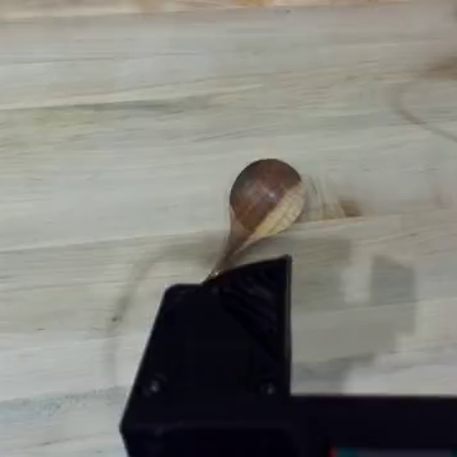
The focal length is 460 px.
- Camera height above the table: 0.462 m
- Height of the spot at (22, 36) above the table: 0.000 m
